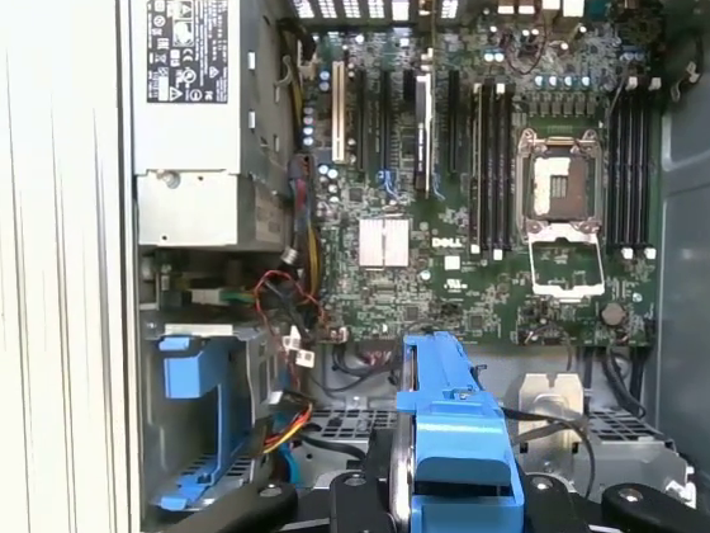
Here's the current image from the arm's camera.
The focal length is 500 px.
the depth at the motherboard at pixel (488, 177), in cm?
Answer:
45.2 centimeters.
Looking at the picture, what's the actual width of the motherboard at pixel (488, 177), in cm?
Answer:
30.9 centimeters.
